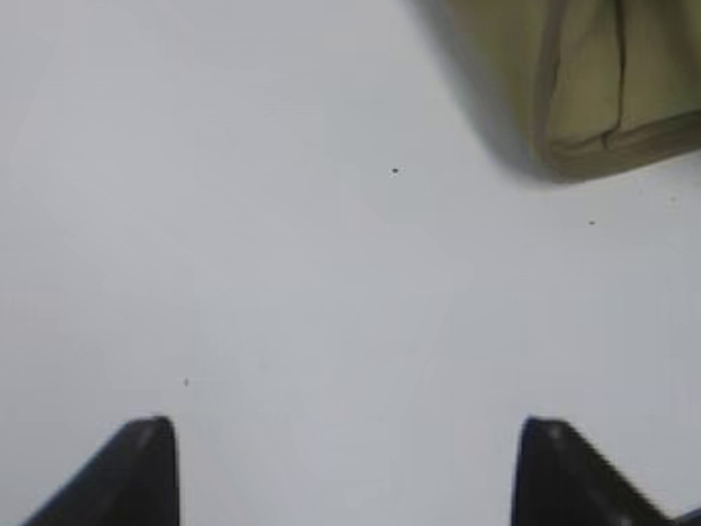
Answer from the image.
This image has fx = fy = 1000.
What's the depth to the point at (x=575, y=223)?
a) 0.84 metres
b) 0.40 metres

b)

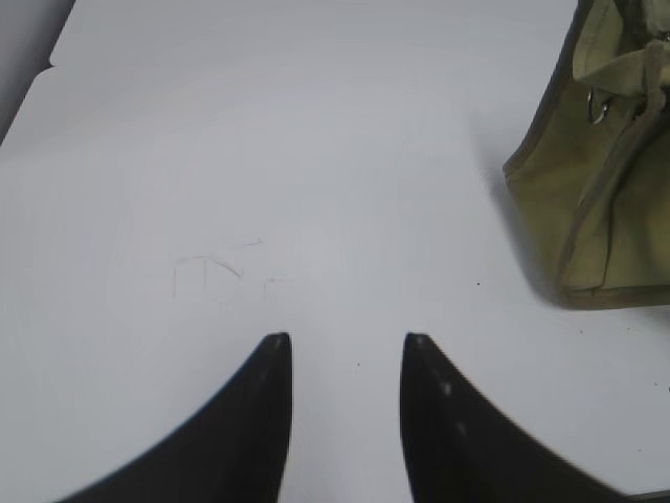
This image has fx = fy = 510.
What's the depth to the point at (x=175, y=341)?
a) 0.40 metres
b) 0.23 metres

a)

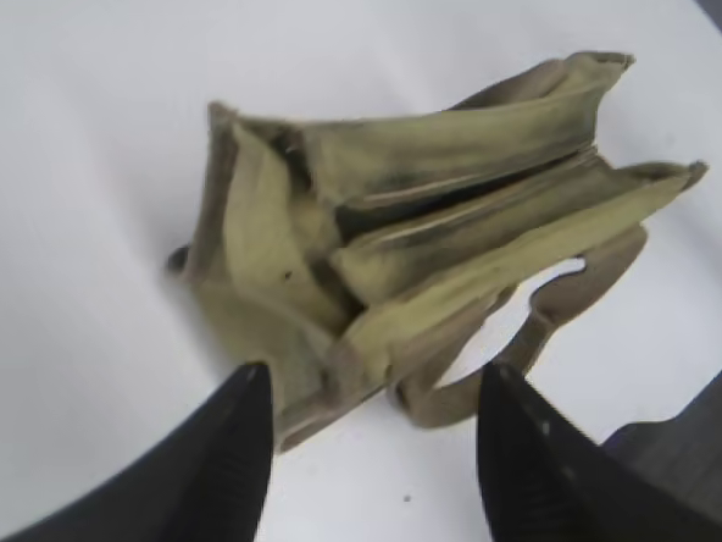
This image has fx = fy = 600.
What's the depth to the point at (x=462, y=349)?
a) 0.44 metres
b) 0.09 metres
c) 0.20 metres
d) 0.04 metres

a)

